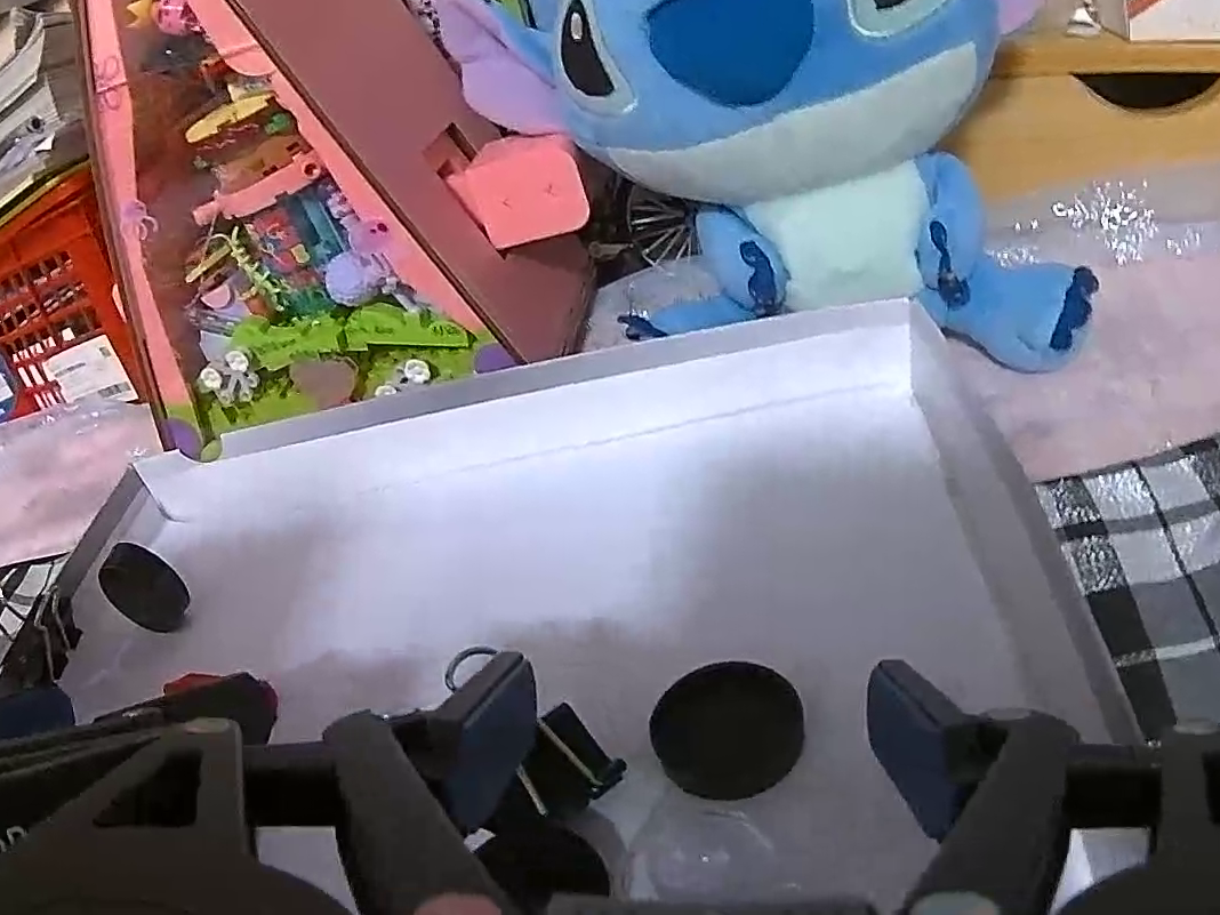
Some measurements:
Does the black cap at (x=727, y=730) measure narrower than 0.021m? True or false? False.
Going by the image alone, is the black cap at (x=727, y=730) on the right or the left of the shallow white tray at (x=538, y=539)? Right.
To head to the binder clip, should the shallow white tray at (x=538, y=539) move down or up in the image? Down.
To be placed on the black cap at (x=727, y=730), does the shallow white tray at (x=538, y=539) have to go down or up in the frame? Down.
